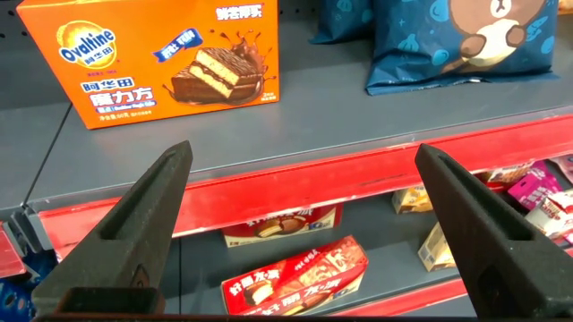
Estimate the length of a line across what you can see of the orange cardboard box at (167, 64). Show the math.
Physical size ~ 18.3 cm
Endpoints: (48, 64), (279, 64)
Size in pixels = 279 - 48 = 231 px
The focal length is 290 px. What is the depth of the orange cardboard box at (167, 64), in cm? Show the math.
Distance = focal length * physical size / size in pixels = 290 * 18.3 / 231 = 23.0 cm
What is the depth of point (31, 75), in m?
0.33
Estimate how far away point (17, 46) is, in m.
0.38
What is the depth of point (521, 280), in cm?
6.7
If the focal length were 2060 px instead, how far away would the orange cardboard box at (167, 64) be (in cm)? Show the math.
Distance = focal length * physical size / size in pixels = 2060 * 18.3 / 231 = 163.2 cm
